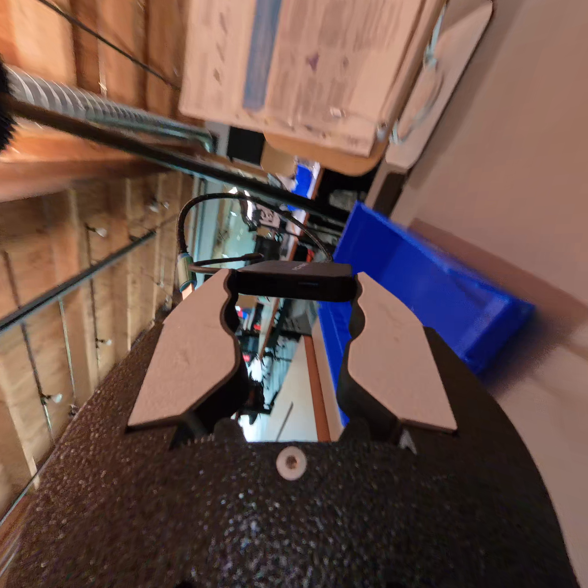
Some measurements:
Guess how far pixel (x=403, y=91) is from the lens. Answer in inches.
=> 14.6
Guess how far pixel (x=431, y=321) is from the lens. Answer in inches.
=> 13.1
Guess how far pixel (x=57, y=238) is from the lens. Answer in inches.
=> 121.5
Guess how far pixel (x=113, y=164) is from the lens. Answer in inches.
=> 116.3
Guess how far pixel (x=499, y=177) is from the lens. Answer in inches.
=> 11.2
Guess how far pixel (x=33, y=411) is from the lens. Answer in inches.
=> 136.7
